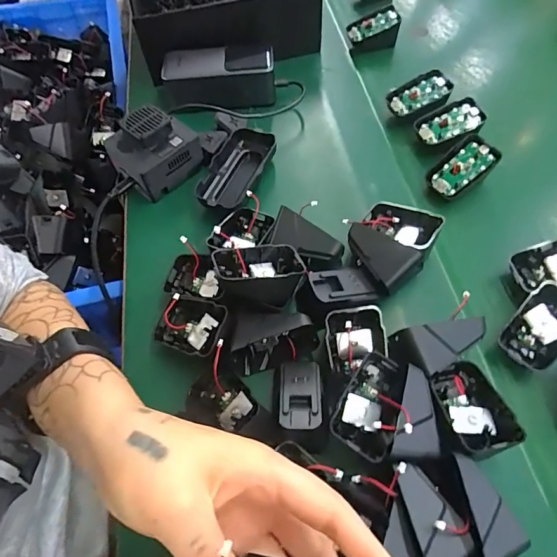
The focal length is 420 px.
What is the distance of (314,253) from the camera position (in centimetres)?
37.4

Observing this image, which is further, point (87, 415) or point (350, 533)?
point (87, 415)

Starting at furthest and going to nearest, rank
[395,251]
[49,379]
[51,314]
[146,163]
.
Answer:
1. [146,163]
2. [395,251]
3. [51,314]
4. [49,379]

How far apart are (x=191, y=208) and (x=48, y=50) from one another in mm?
474

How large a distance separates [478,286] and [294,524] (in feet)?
0.959

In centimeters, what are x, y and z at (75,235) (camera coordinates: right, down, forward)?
(-22.9, -4.9, 47.6)

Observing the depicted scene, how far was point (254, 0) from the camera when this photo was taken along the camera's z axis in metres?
0.520

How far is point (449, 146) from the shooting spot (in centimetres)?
45.1

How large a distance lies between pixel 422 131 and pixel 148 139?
0.297 metres

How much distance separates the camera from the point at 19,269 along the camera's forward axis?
340 millimetres

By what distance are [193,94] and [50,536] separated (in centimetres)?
47.4

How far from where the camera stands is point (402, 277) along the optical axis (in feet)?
1.181

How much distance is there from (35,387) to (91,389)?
59 millimetres

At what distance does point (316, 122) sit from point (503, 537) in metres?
0.439

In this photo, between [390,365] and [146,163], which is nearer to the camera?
[390,365]

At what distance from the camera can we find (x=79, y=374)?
0.255 m

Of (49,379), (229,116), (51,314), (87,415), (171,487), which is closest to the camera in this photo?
(171,487)

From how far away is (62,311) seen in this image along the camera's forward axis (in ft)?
1.043

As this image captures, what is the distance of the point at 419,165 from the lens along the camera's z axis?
47.4 centimetres

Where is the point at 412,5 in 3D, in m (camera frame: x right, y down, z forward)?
(0.333, -0.681, 1.052)

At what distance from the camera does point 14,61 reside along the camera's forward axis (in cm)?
61.4

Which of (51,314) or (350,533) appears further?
(51,314)

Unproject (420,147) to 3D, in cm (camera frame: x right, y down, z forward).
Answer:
(16.1, -14.9, 48.0)
